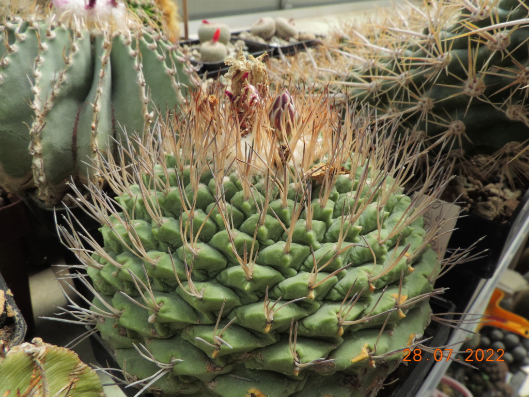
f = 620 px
Question: How much does the purple flower bud near <283, 112> measure along its longest side? Use mm.
Answer: 17 millimeters

Question: What's the camera depth reading for the purple flower bud near <283, 112>? Use mm.
Answer: 231 millimeters

Question: How far should the jaws open to grab the purple flower bud near <283, 112>? Use mm.
Answer: 10 millimeters

